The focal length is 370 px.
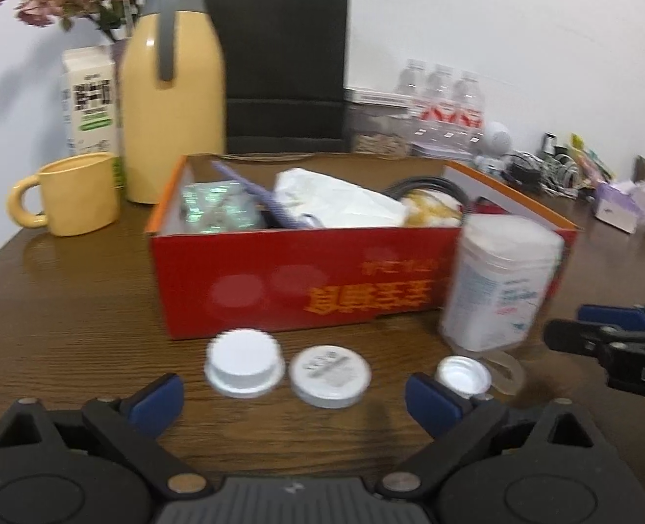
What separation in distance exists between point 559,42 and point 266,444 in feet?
3.37

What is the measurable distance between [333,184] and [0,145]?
734 millimetres

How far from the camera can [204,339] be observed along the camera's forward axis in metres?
0.21

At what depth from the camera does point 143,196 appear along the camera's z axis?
41.6 centimetres

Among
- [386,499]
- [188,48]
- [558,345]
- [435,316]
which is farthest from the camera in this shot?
[188,48]

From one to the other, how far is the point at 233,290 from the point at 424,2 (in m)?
0.71

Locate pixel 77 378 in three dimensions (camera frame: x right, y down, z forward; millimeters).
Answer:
(-141, 66, 169)

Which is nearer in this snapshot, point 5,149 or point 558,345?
point 558,345

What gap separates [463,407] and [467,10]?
2.669 ft

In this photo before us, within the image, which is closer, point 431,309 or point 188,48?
point 431,309

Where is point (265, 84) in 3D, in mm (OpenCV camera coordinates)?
(-84, -279, 519)

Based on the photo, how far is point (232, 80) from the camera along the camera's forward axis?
50.8 cm

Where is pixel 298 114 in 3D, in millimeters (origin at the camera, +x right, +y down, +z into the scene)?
(-34, -232, 545)

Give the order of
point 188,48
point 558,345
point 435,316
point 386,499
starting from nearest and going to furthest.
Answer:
point 386,499
point 558,345
point 435,316
point 188,48

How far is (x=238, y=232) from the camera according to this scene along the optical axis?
7.19 inches

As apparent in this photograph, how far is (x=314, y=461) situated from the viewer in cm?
14.5

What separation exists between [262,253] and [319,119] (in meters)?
0.42

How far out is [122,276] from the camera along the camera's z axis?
0.27m

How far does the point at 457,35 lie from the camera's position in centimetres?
62.4

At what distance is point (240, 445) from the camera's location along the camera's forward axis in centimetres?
15.0

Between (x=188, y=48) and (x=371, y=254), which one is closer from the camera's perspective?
(x=371, y=254)

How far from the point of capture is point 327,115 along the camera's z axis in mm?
551

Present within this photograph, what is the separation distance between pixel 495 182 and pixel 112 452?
40.4 cm
